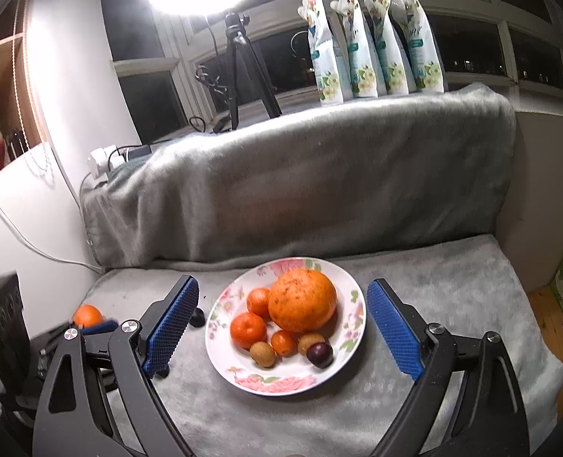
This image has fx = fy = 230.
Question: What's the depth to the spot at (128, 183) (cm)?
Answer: around 32.8 centimetres

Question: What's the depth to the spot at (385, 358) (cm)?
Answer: around 18.4 centimetres

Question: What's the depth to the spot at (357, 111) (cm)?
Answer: around 21.3 centimetres

